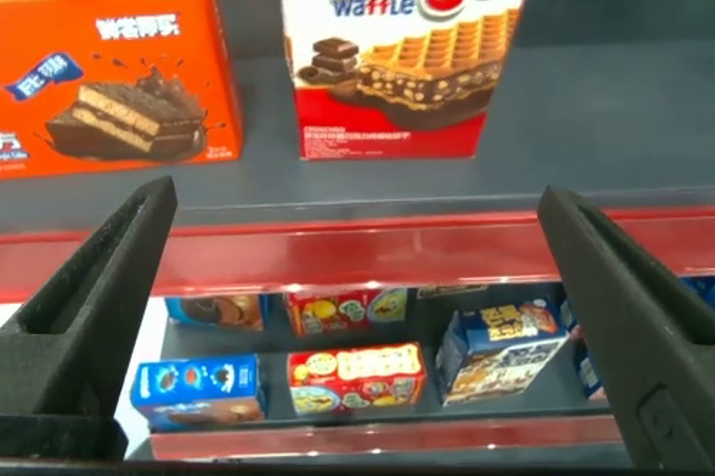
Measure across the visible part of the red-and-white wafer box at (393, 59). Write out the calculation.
Actual size ≈ 9.3 cm
Edges: (288, 59), (505, 59)
Apparent size = 505 - 288 = 217 px
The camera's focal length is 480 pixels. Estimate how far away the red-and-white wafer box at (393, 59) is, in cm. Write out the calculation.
Depth = focal length · actual size / apparent size = 480 · 9.3 / 217 = 20.6 cm
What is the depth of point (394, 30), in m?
0.19
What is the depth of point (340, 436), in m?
0.51
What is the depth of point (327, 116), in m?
0.23
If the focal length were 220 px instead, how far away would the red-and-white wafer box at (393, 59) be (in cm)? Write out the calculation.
Depth = focal length · actual size / apparent size = 220 · 9.3 / 217 = 9.4 cm
